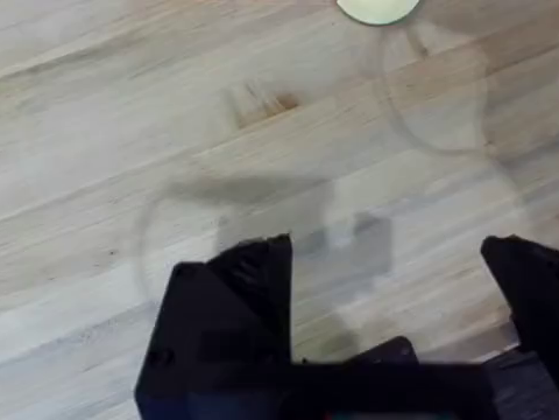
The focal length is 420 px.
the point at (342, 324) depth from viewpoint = 19.0 in
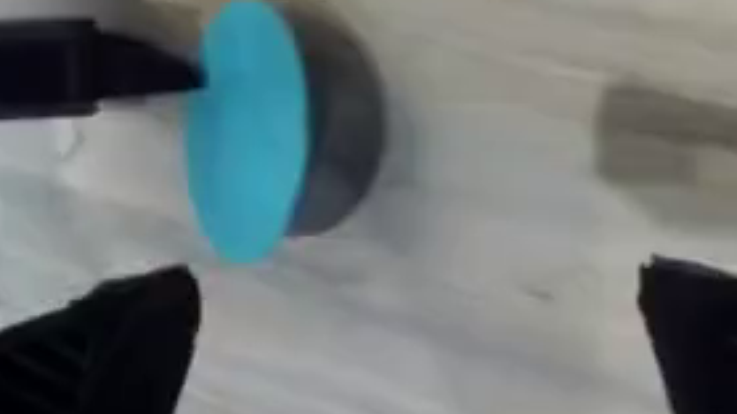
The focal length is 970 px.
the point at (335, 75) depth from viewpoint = 16.8 in
